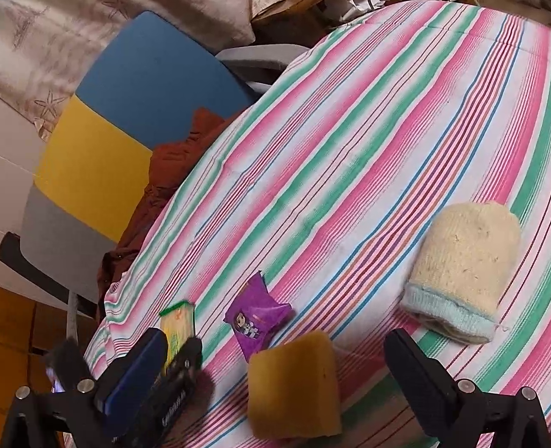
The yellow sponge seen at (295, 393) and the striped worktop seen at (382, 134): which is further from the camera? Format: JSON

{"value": "striped worktop"}

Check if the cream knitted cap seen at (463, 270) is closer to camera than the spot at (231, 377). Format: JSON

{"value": true}

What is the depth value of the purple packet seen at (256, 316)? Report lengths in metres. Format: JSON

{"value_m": 0.174}

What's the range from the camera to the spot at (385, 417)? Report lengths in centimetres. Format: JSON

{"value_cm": 11.4}

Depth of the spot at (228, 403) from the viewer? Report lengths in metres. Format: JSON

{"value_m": 0.184}

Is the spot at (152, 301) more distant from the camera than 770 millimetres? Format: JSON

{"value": false}

